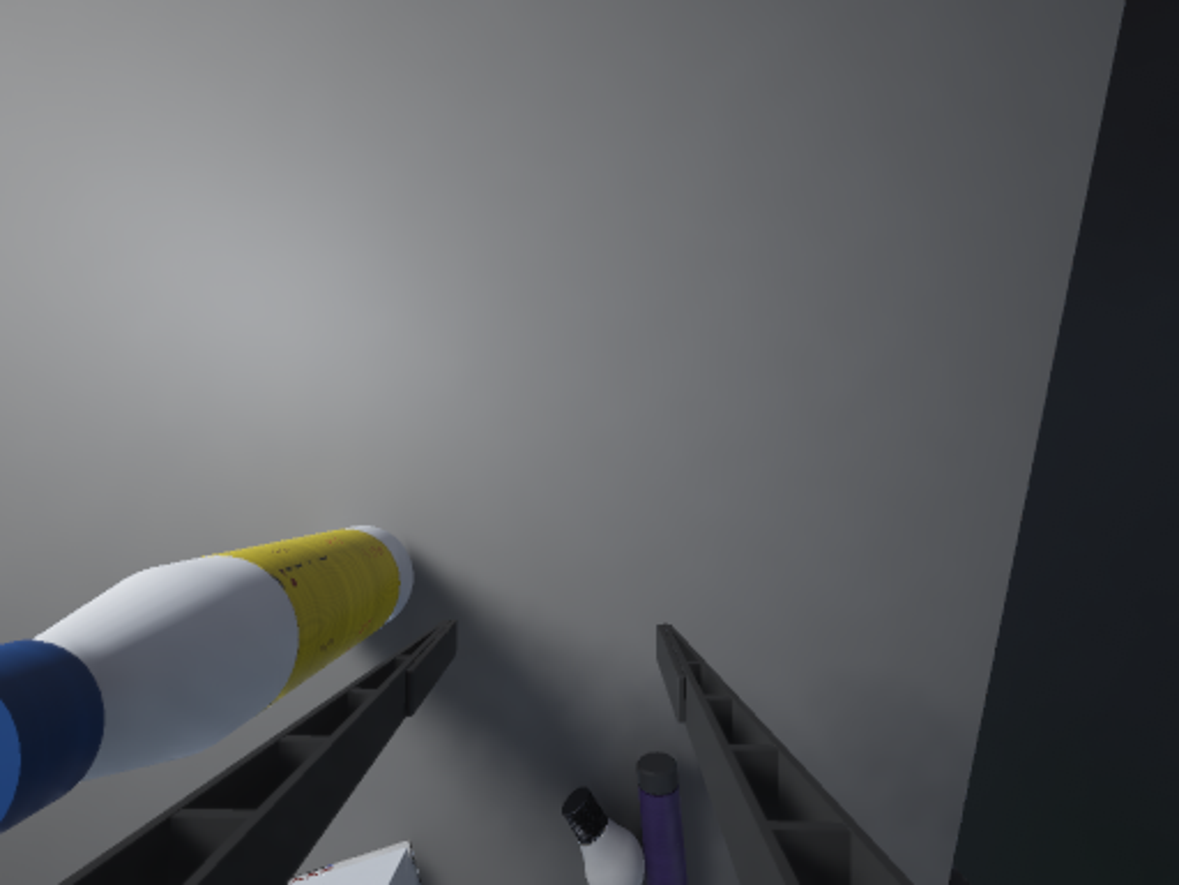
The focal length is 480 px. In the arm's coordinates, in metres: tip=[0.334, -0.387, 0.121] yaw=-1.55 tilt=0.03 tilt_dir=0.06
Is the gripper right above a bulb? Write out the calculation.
Bulb: pixel (604, 842)
Spot straight below the gripper: (568, 587)
Gap right in the image: about 0.017 m
Gap up in the image: about -0.093 m
Image right, in the arm's axes = (cos(yaw), sin(yaw)) = (cos(-1.55), sin(-1.55)) = (0.021, -1.000)
Image up, in the arm's axes = (-sin(yaw), cos(yaw)) = (1.000, 0.021)
Move = gap right * image right + gap up * image up = 0.017 * (0.021, -1.000) + (-0.093) * (1.000, 0.021) = (-0.093, -0.019) m
Target = tip + move = (0.334, -0.387) + (-0.093, -0.019) = (0.241, -0.406) m
Length of the move = sqrt((-0.093)^2 + (-0.019)^2) = 0.095 m
Lined up (within 0.02 m)? 0.095 >= 0.02, so no
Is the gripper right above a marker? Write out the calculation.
Marker: pixel (662, 819)
Spot straight below the gripper: (568, 587)
Gap right in the image: about 0.040 m
Gap up in the image: about -0.086 m
Image right, in the arm's axes = (cos(yaw), sin(yaw)) = (cos(-1.55), sin(-1.55)) = (0.021, -1.000)
Image up, in the arm's axes = (-sin(yaw), cos(yaw)) = (1.000, 0.021)
Move = gap right * image right + gap up * image up = 0.040 * (0.021, -1.000) + (-0.086) * (1.000, 0.021) = (-0.085, -0.042) m
Target = tip + move = (0.334, -0.387) + (-0.085, -0.042) = (0.249, -0.429) m
Length of the move = sqrt((-0.085)^2 + (-0.042)^2) = 0.095 m
Lined up (within 0.02 m)? 0.095 >= 0.02, so no
